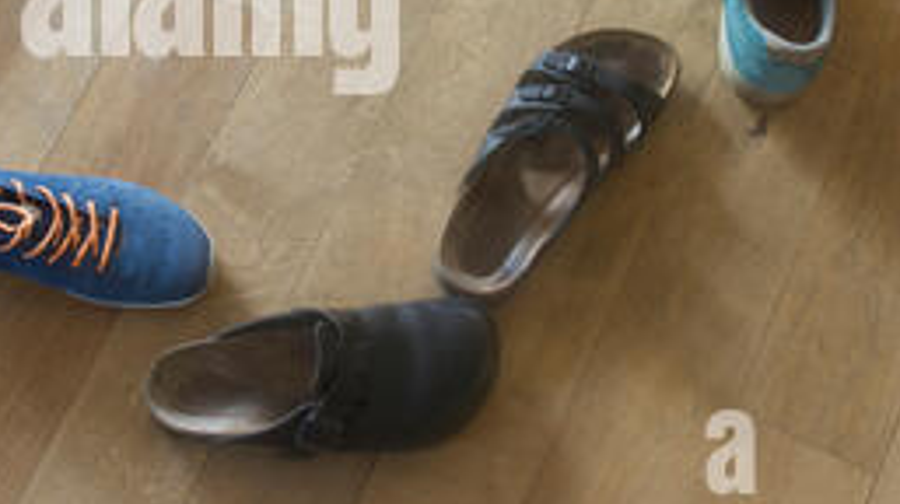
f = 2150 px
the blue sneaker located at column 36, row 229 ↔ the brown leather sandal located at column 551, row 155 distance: 0.4 m.
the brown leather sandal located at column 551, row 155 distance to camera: 1.7 m.
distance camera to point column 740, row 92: 1.7 m.
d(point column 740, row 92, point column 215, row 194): 0.4 m.
